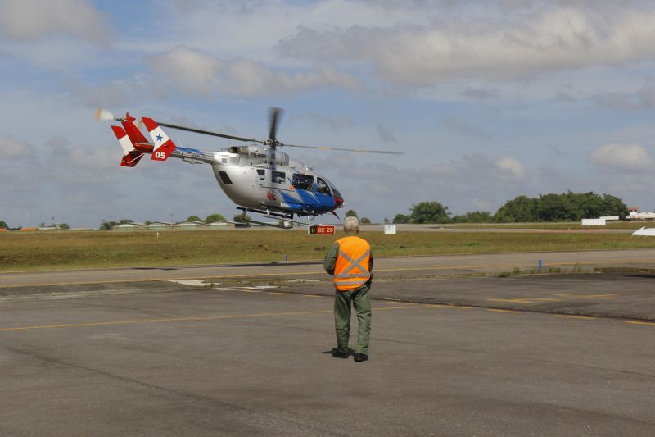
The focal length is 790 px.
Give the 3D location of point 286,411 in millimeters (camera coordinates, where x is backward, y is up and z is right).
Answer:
(-8695, -2122, -447)

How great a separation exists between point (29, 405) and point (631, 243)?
65.7 metres

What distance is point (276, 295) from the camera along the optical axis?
25109mm

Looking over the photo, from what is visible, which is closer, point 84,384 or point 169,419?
point 169,419

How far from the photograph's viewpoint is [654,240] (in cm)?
7119

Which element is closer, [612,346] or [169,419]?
[169,419]

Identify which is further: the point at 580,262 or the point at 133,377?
the point at 580,262

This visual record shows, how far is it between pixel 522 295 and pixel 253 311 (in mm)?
8322

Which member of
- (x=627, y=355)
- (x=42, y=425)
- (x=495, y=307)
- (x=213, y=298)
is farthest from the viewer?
(x=213, y=298)

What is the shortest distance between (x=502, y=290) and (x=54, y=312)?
13.6 meters

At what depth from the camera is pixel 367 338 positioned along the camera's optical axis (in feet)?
39.8

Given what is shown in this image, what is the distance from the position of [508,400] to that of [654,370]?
9.85ft

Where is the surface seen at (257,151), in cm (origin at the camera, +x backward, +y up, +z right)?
(-4100, 349, -364)

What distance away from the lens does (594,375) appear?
35.1 ft

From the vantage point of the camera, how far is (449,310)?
19859 millimetres

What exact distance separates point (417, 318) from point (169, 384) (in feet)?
28.9

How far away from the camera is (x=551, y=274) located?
109 ft

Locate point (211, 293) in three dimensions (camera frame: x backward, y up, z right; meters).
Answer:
(-26.39, -2.49, -3.88)

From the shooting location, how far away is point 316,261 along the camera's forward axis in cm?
4900

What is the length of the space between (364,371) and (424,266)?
28.7m

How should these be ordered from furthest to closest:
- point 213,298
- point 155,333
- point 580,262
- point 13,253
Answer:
point 13,253, point 580,262, point 213,298, point 155,333

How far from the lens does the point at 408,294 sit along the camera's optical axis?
24.1 meters

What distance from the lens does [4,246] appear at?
77938 millimetres
